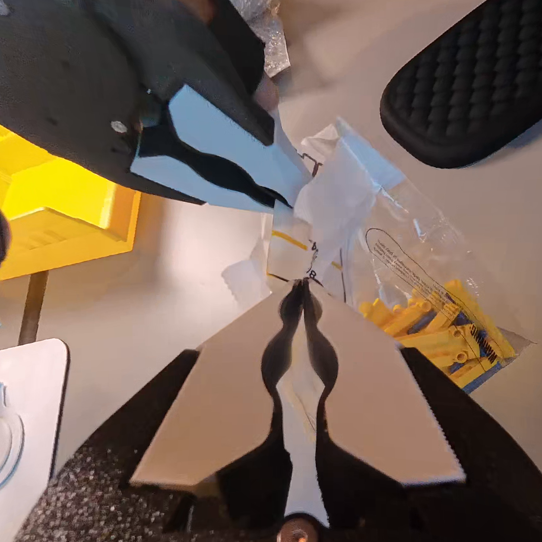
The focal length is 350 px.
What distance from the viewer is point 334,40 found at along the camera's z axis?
431 millimetres

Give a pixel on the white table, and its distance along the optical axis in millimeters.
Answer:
(522, 228), 255 millimeters

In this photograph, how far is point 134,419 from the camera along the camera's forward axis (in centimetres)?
7.5

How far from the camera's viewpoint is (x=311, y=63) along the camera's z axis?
433 millimetres

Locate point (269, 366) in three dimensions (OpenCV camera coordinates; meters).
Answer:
(0.000, 0.026, 0.090)

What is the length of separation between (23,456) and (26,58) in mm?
390

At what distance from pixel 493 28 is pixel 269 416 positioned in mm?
397

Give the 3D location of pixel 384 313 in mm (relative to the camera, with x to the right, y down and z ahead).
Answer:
(58, 23, 169)

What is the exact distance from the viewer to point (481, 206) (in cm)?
27.6

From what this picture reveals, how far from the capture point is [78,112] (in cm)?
15.2

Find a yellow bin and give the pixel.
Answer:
(51, 197)

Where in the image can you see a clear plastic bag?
[410,264]

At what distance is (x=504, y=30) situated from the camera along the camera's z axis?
313 millimetres

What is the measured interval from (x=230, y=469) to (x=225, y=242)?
322mm

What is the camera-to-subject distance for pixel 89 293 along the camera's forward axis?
0.431 meters

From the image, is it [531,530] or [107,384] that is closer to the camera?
[531,530]

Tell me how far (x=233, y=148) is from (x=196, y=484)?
0.139 m

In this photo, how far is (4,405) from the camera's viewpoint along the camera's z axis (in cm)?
40.3
